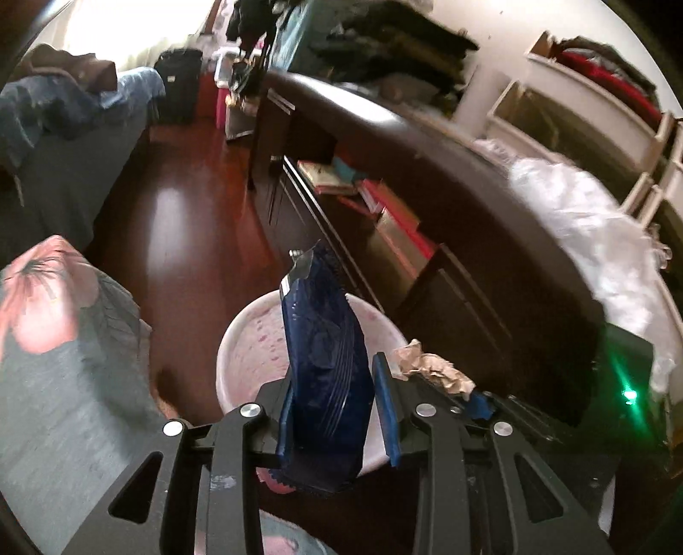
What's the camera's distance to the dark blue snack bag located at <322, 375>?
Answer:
roughly 9.6 centimetres
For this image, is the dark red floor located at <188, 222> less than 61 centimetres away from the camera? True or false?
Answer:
false
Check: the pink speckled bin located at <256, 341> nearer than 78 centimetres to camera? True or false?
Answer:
true
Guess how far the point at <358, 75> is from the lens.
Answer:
roughly 37.2 centimetres
